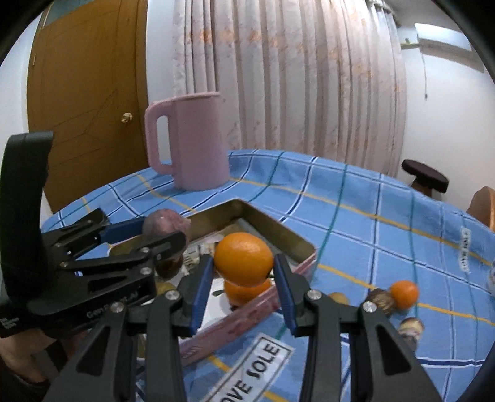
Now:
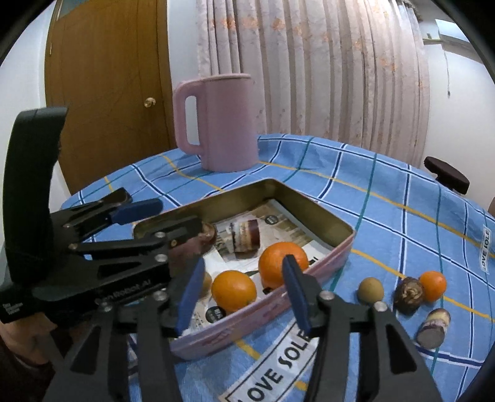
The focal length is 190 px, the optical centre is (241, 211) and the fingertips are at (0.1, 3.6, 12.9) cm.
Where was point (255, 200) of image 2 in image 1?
[223, 220]
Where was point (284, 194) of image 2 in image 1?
[250, 213]
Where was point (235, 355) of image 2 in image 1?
[206, 369]
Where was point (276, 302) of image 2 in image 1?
[242, 319]
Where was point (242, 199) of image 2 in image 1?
[210, 220]
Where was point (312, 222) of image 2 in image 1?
[278, 240]
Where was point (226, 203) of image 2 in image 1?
[195, 224]
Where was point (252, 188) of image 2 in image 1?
[219, 209]
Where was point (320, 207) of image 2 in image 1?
[284, 226]
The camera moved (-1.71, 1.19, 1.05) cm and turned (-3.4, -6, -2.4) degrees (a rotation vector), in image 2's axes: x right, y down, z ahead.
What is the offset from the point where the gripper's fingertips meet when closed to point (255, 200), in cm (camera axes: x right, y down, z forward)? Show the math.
In image 1: (223, 220)
Lens distortion: small
Corrected for the turn = (223, 220) rotated by (3.4, 6, 2.4) degrees = (243, 208)
Shift in x = 243 − 255 = -12 px
Pixels from centre = 243 − 241 = 2 px
Depth = (focal length × move right − pixels from centre × move ahead) ÷ shift = (190 × (-1.71) − 2 × 1.05) ÷ (-12) = (-324.9 − 2.1) ÷ (-12) = -327 ÷ (-12) = 27.2 cm
Right of the camera = (x − centre x) × depth ÷ focal length = (255 − 241) × 27.2 ÷ 190 = 2.0 cm
Down from the camera = (y − centre y) × depth ÷ focal length = (200 − 211) × 27.2 ÷ 190 = -1.6 cm
Offset = (right, down, depth) − fingertips = (2.0, -1.6, 27.2) − (0.1, 3.6, 12.9) = (1.9, -5.2, 14.3) cm
Between the fingers? no
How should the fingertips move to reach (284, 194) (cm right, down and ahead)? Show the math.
In image 1: (250, 213)
Lens distortion: small
Corrected for the turn = (250, 213) rotated by (3.4, 6, 2.4) degrees = (270, 202)
Shift in x = 270 − 284 = -14 px
Pixels from centre = 270 − 241 = 29 px
Depth = (focal length × move right − pixels from centre × move ahead) ÷ shift = (190 × (-1.71) − 29 × 1.05) ÷ (-14) = (-324.9 − 30.45) ÷ (-14) = -355.35 ÷ (-14) = 25.4 cm
Right of the camera = (x − centre x) × depth ÷ focal length = (284 − 241) × 25.4 ÷ 190 = 5.7 cm
Down from the camera = (y − centre y) × depth ÷ focal length = (194 − 211) × 25.4 ÷ 190 = -2.3 cm
Offset = (right, down, depth) − fingertips = (5.7, -2.3, 25.4) − (0.1, 3.6, 12.9) = (5.6, -5.9, 12.5) cm
Between the fingers? no
